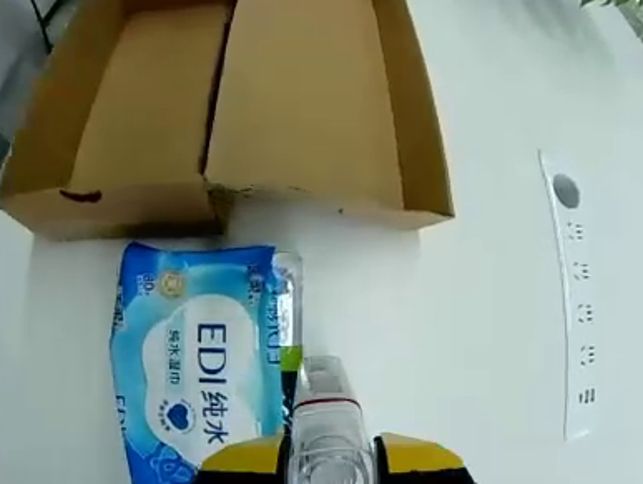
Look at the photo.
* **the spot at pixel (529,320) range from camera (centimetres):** 26
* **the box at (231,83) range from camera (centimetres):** 19
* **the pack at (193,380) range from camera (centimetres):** 19
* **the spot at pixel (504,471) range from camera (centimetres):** 22
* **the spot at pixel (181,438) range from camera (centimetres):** 18
